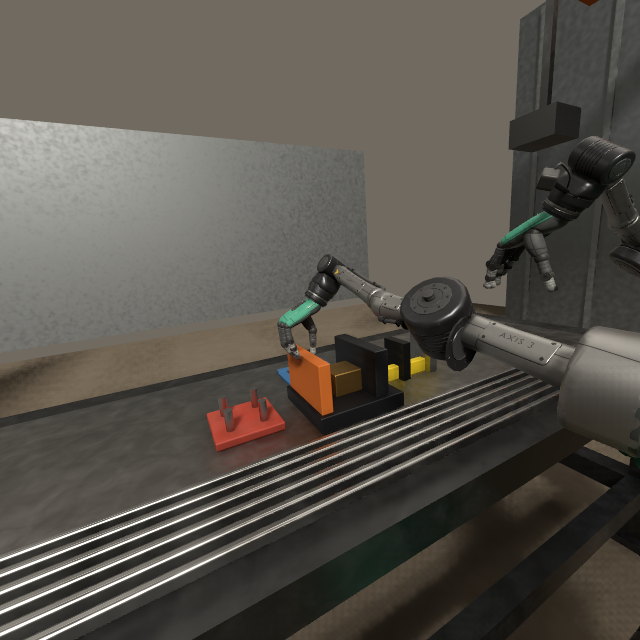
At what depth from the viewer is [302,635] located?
0.969 m

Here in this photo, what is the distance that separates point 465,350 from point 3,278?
7035 millimetres

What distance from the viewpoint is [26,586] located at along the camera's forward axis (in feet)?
1.210

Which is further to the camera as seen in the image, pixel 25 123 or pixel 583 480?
pixel 25 123

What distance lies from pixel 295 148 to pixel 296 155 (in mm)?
143

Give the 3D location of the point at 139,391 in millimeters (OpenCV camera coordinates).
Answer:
(-601, 238, 1013)

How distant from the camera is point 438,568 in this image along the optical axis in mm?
1138

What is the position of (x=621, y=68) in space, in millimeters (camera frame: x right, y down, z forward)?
(3104, -2590, 3131)

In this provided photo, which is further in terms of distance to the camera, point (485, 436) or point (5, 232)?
point (5, 232)

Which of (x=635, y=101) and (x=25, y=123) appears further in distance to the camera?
(x=25, y=123)

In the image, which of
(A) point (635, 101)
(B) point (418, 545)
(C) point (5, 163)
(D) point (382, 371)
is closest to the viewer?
(B) point (418, 545)

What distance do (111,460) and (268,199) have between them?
22.020ft

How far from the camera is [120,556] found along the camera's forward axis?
15.42 inches

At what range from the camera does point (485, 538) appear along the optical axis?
48.77 inches

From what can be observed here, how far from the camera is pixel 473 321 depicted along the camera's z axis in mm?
390

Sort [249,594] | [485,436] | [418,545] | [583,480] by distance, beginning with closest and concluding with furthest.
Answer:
[249,594] < [418,545] < [485,436] < [583,480]

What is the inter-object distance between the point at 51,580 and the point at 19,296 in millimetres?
6645

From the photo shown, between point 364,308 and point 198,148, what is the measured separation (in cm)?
455.6

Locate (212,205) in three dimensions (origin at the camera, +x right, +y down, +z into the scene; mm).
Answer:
(-2180, -2322, 6167)

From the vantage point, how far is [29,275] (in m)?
5.075

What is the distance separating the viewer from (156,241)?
19.102 ft

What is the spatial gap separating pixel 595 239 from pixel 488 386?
158.88 inches

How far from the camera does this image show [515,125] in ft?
5.704
